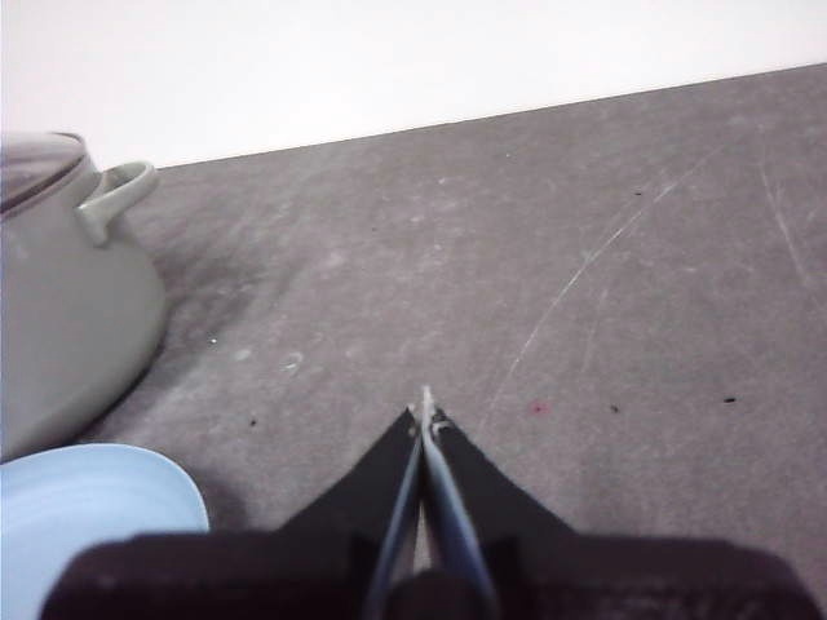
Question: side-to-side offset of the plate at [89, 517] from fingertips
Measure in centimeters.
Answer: 16.1 left

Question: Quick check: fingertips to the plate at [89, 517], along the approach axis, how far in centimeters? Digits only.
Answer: 11.2

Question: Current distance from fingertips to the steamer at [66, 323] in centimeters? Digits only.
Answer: 26.0

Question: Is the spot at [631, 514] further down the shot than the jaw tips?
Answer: yes

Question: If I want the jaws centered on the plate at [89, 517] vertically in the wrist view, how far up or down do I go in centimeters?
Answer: 12.4 down

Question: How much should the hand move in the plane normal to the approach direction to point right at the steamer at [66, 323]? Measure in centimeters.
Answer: 18.9 left; 4.8 down

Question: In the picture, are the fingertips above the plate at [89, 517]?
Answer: yes

